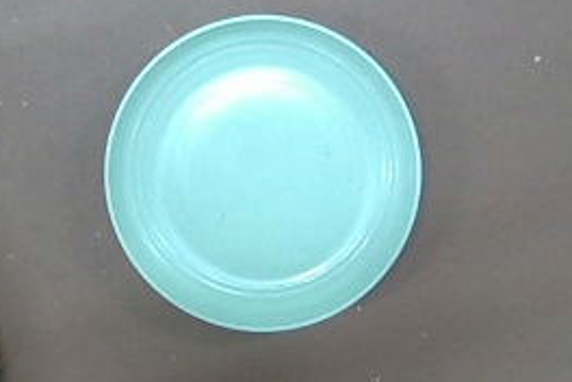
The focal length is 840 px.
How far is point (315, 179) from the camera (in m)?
0.544
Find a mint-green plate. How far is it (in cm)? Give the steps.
Location: (263, 146)
Opposite edges: (152, 284), (375, 60)
Size in the image = √((375 − 152)² + (284 − 60)²) = 316 px
True size ≈ 19.9 cm
Depth = focal length × true size ÷ size in the image = 840 × 19.9 ÷ 316 = 52.9 cm
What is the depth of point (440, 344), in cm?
56.5
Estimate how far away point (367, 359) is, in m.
0.568
